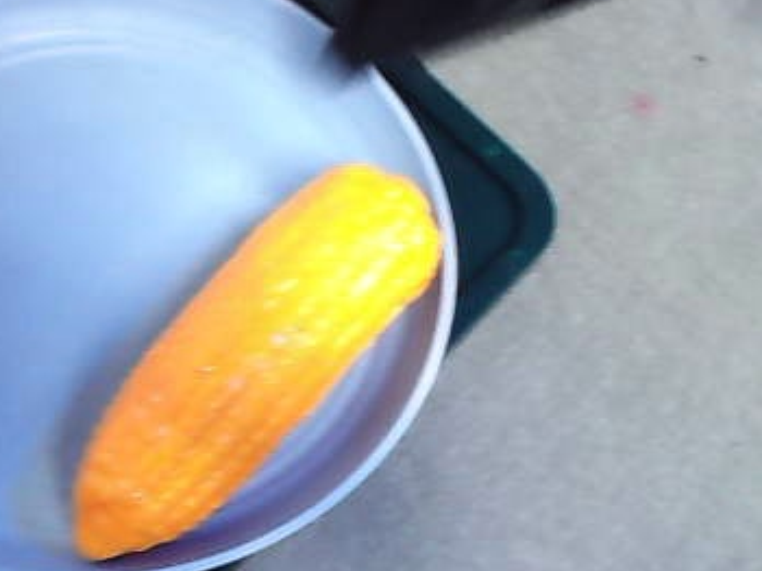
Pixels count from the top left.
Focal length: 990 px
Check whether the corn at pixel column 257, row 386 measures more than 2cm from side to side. Yes.
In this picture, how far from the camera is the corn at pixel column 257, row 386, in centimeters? 26.7
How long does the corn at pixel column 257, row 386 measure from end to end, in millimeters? 139
